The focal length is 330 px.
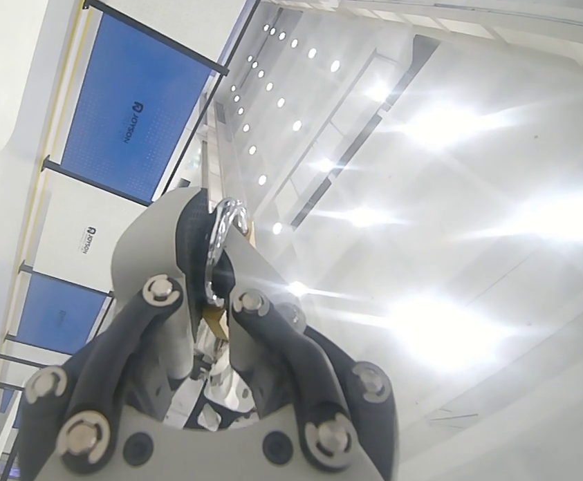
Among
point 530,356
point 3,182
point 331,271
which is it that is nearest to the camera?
point 3,182

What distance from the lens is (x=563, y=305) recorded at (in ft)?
9.657

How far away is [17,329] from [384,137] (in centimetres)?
602.2

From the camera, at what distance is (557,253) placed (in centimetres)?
309.8

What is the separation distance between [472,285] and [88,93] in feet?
13.025

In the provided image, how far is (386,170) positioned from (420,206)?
86.4cm

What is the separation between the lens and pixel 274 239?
7.199m

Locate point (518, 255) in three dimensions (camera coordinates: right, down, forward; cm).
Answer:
(200.1, 12.8, 334.7)

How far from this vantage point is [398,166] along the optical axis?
4.848 m

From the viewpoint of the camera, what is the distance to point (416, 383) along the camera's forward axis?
3.712m

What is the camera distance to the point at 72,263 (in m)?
3.479

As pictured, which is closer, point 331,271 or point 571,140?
point 571,140

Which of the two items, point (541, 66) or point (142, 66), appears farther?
point (541, 66)

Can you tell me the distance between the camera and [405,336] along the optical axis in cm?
399.6

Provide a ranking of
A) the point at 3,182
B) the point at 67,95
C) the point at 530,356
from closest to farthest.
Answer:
1. the point at 3,182
2. the point at 67,95
3. the point at 530,356

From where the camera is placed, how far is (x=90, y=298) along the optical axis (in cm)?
385.9

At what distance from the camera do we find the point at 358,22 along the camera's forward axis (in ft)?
21.665

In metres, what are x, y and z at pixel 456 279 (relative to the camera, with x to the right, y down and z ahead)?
(1.645, 0.389, 3.739)

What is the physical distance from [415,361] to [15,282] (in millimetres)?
4587

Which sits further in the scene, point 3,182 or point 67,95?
point 67,95

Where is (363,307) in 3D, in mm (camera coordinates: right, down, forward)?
(906, 855, 4595)

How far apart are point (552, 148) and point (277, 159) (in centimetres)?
514.6

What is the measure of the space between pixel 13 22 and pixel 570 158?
4.056m
